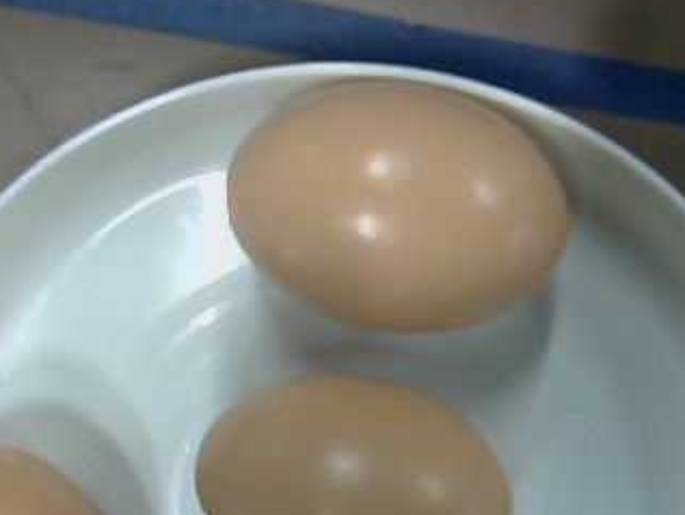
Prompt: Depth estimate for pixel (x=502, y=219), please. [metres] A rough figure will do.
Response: 0.17 metres

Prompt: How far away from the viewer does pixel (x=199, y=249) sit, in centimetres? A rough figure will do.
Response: 20 centimetres

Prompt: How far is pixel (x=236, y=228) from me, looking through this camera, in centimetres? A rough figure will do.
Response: 18 centimetres

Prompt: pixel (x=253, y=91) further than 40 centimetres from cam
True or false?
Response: False

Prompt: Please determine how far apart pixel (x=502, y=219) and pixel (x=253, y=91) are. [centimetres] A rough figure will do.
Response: 5 centimetres

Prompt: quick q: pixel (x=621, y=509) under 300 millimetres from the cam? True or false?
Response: True

